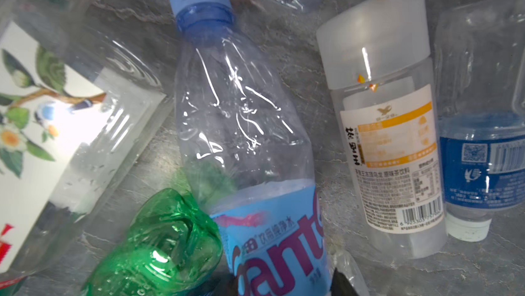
- If this photo were rotated 90 degrees clockwise, would the blue-labelled bottle at pixel <506, 40> end up nearer the bottom or top?
- bottom
- For someone standing in front of the camera and facing it, is the blue-labelled bottle at pixel <506, 40> to their right or left?
- left
